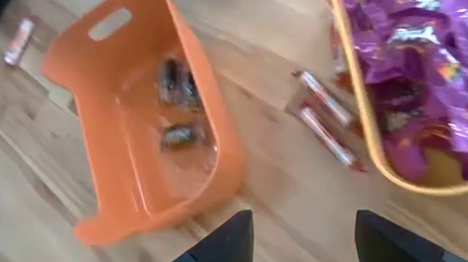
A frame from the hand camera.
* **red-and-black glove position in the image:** Not in view
* **yellow bin in view:** Yes
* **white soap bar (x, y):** Not found
* **pixel of the orange bin:** (143,138)
